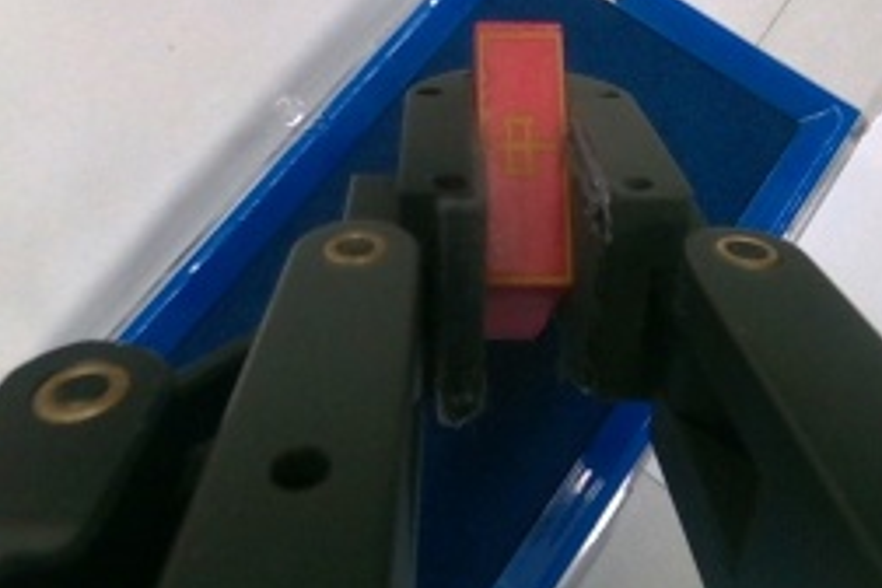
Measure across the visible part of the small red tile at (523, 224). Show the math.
Actual size ≈ 4.5 cm
Edge pixels: (518, 21), (527, 336)
Apparent size = √((527 - 518)² + (336 - 21)²) = 315 px
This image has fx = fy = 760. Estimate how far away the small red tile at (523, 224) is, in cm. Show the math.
Depth = focal length × actual size / apparent size = 760 × 4.5 / 315 = 10.9 cm
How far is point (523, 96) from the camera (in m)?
0.104
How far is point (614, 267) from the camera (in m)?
0.085
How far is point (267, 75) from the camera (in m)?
0.165
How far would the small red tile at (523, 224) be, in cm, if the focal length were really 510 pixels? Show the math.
Depth = focal length × actual size / apparent size = 510 × 4.5 / 315 = 7.3 cm
